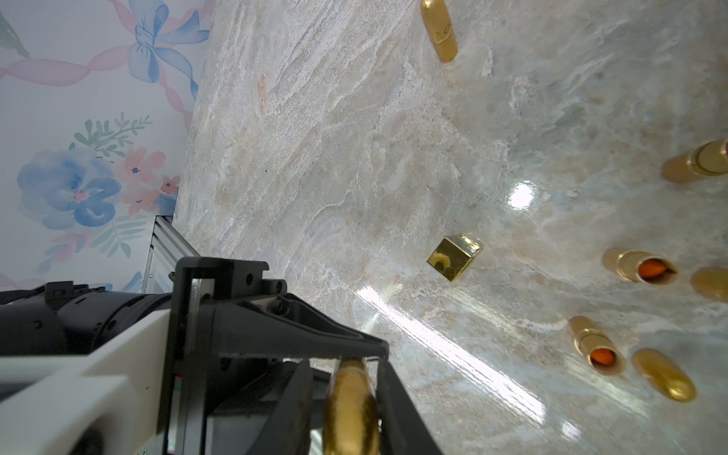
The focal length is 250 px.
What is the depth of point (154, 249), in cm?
59.4
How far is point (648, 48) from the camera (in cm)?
18.1
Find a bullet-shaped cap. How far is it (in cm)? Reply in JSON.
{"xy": [350, 406], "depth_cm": 7.2}
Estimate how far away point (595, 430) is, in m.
0.195
